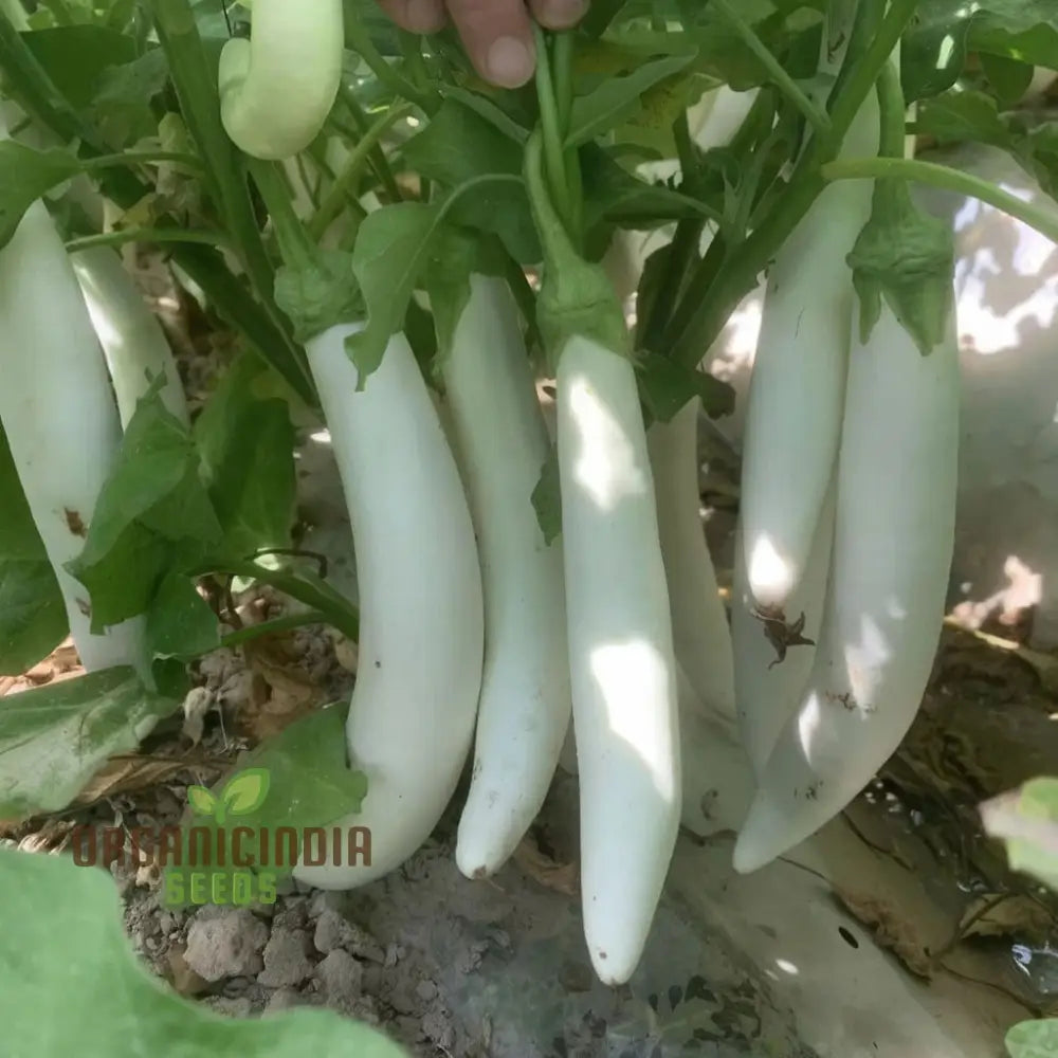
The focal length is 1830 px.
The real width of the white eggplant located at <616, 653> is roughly 3.1 cm.
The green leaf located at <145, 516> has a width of 4.6 cm.
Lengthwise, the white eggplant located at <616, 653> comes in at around 20.6 cm.
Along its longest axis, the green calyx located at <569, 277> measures 7.7 cm.
